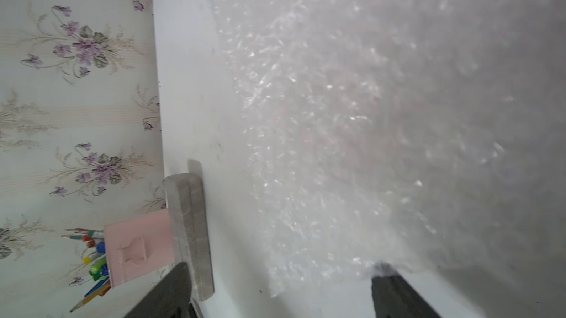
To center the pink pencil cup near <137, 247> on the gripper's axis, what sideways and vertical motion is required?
left by 21.4 centimetres, down by 20.5 centimetres
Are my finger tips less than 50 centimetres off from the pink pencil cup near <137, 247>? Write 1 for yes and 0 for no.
1
